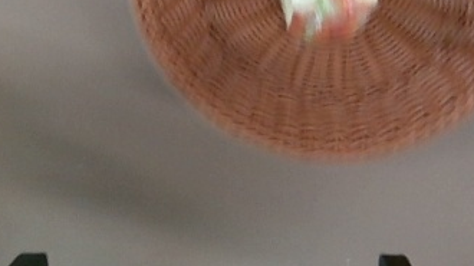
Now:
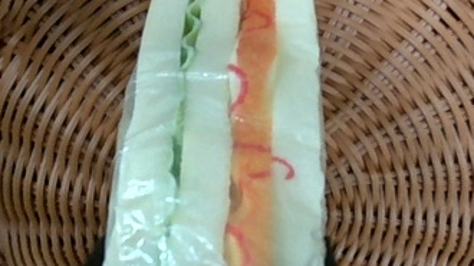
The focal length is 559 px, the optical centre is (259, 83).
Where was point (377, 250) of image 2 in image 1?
out of view
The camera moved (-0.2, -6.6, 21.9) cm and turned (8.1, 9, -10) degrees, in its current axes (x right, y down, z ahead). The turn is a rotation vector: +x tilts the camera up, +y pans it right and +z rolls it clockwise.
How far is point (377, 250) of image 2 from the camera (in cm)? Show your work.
Same point in image 1: out of view, so can't triangulate
Estimated depth ~ 22.3 cm
